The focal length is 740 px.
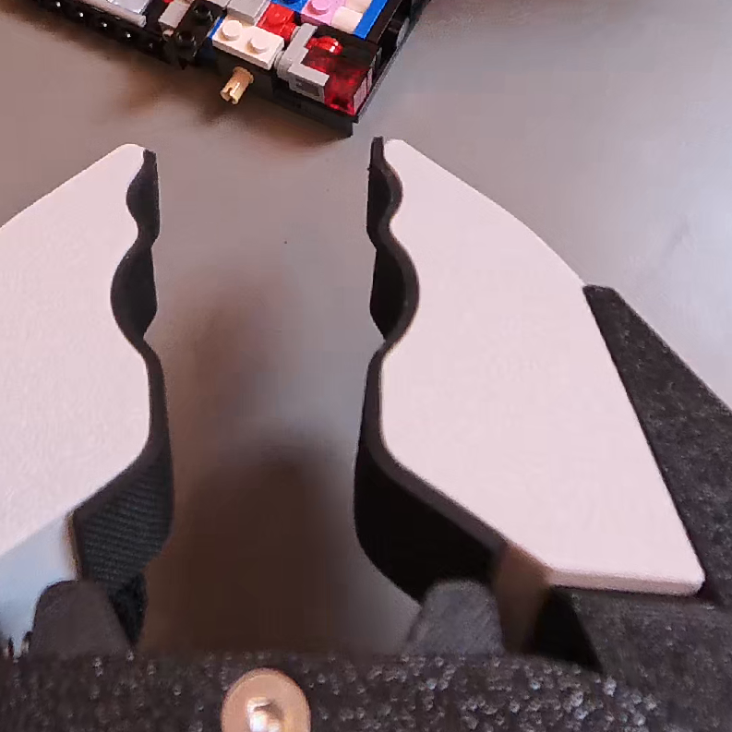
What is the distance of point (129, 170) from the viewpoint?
10.8 cm

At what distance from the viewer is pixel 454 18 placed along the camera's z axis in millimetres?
188

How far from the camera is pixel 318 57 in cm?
16.6

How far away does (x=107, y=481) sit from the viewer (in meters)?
0.070

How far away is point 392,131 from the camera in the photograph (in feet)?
0.599

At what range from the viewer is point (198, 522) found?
0.167 metres

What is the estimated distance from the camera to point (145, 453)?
0.241 ft
